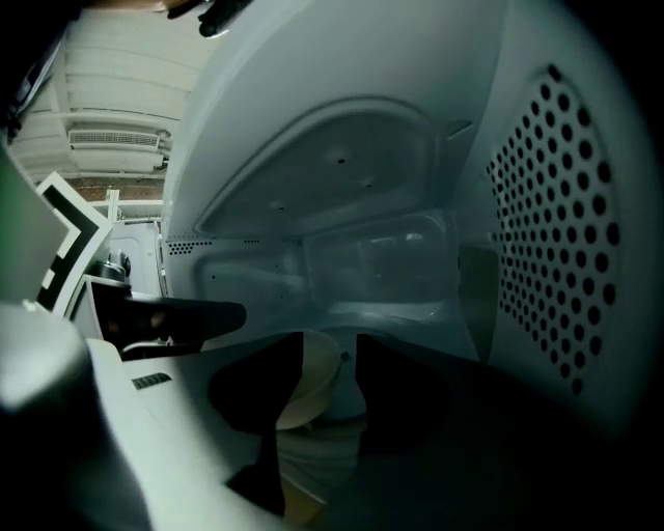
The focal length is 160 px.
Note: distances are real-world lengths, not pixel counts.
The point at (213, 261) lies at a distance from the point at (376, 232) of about twenty-seven centimetres.
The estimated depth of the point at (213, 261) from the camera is twenty-one centimetres.
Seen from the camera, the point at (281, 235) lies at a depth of twenty-nine centimetres.
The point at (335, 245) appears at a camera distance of thirty-two centimetres.
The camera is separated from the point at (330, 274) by thirty-four centimetres.
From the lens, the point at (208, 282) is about twenty centimetres away.
